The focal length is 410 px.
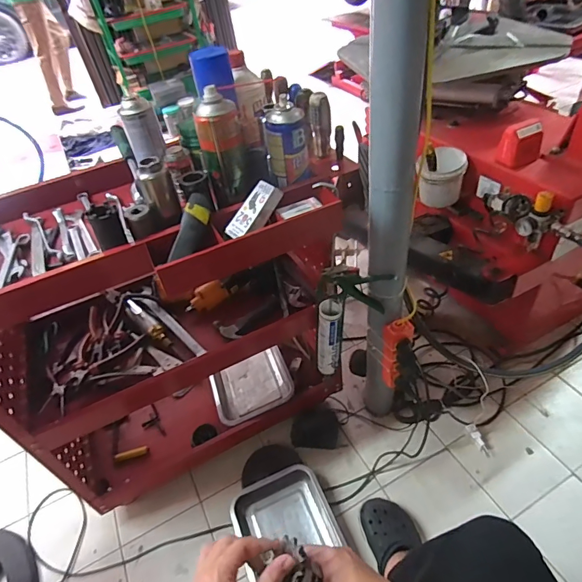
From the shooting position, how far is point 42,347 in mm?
941

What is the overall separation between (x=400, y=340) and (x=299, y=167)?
0.43 m

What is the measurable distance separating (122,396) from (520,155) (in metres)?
1.24

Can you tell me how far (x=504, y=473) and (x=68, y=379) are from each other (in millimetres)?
1048

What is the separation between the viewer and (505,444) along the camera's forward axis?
1069 mm

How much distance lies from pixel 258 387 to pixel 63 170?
1.92 meters

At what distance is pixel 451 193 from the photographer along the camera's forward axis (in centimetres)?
113.1

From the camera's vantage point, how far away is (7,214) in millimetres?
852

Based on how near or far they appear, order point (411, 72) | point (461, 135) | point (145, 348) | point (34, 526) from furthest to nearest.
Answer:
point (461, 135)
point (34, 526)
point (145, 348)
point (411, 72)

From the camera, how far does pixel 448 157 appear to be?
112.1cm

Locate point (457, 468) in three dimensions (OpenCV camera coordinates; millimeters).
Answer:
(417, 444, 1037)

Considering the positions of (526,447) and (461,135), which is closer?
(526,447)

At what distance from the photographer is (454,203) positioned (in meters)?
1.20

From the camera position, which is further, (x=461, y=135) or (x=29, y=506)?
(x=461, y=135)

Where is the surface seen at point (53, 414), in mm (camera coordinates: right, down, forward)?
(-480, 250, 838)

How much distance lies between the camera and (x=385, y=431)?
1145mm

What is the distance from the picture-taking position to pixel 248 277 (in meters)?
1.00

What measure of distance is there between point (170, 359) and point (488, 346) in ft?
3.15

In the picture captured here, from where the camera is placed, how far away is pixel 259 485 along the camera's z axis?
3.329 ft

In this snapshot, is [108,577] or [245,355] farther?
[245,355]

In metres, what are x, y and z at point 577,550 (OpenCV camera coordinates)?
(0.616, 0.559, 0.893)

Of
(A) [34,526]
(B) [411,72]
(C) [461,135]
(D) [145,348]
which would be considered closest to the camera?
(B) [411,72]

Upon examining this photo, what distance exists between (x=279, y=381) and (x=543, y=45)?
1.20m
